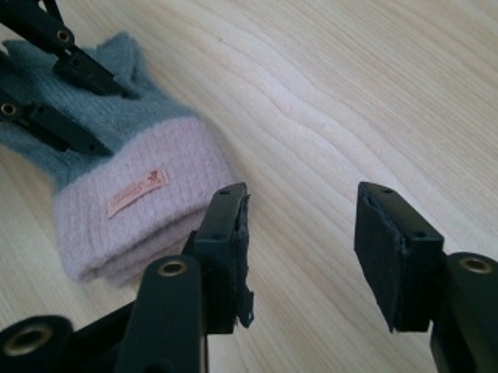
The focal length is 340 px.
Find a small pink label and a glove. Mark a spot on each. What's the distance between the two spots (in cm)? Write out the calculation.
Small pink label: pixel (153, 181), depth ≈ 16.3 cm
Glove: pixel (133, 196), depth ≈ 16.1 cm
Offset across the image ≈ 1.2 cm
Depth offset = 16.3 - 16.1 = 0.2 cm
Total distance = sqrt(offset across the image^2 + depth offset^2) = sqrt(1.2^2 + 0.2^2) = 1.2 cm
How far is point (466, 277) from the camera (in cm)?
6.4
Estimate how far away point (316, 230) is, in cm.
17.8
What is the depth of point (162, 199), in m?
0.158
